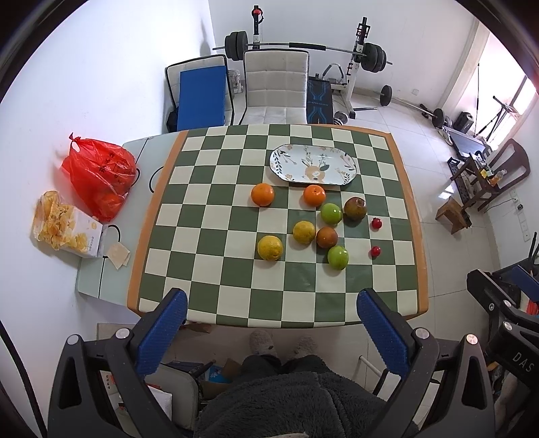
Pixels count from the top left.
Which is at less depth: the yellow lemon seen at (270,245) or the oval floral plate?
the yellow lemon
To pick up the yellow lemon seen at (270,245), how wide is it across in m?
0.060 m
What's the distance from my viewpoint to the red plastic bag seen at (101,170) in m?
0.478 m
